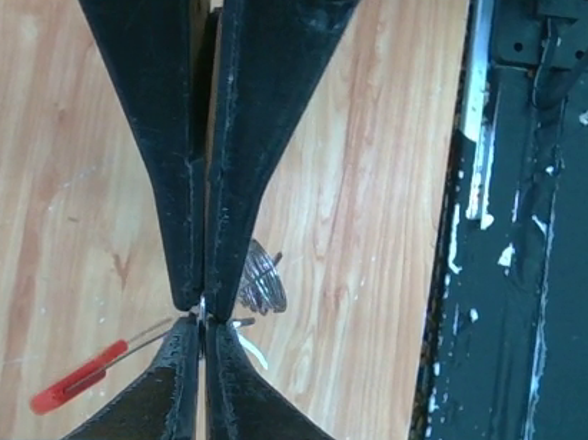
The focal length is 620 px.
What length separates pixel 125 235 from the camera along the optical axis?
40.4cm

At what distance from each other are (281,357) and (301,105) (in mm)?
322

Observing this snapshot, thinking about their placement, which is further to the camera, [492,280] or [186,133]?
[492,280]

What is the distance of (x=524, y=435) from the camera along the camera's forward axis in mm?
414

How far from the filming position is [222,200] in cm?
11.6

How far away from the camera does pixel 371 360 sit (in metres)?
0.412

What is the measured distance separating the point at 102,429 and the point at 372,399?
1.153ft

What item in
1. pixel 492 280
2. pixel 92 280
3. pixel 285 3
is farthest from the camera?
pixel 492 280

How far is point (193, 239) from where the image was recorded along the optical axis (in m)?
0.123

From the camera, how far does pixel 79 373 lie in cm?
38.6

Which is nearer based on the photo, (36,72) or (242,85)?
(242,85)

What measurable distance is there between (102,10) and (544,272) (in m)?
0.393

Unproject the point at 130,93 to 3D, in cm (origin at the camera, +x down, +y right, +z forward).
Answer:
(-2.1, -2.7, 10.0)

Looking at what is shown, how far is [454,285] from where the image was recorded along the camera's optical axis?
424 mm

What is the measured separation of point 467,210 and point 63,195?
27.0 centimetres

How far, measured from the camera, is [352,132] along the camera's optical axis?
42.8cm

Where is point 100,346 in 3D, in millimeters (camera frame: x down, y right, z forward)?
(84, -129, 394)

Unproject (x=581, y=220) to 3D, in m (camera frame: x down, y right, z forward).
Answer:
(0.002, 0.186, 0.434)

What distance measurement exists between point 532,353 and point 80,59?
0.359 metres

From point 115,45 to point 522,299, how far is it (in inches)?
15.09

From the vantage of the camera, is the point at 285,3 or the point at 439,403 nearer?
the point at 285,3

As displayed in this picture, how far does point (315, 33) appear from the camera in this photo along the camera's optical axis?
94 mm

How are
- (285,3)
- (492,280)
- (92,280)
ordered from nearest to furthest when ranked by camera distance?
(285,3) → (92,280) → (492,280)
